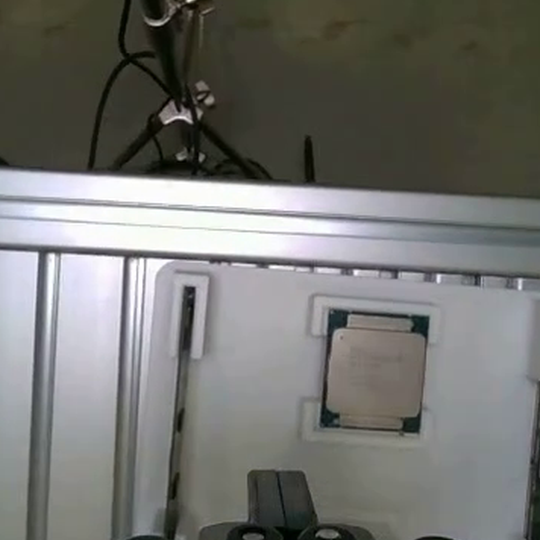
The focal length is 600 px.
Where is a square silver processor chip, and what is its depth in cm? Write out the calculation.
Location: (375, 373)
Opposite edges: (371, 427), (379, 329)
Span in the image = √((379 - 371)² + (427 - 329)²) = 98 px
Physical span ≈ 4.3 cm
Distance from the camera = focal length · physical span / span in the image = 600 · 4.3 / 98 = 26.3 cm
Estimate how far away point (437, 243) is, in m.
0.282
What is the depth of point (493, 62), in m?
1.160
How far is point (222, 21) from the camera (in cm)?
114.5
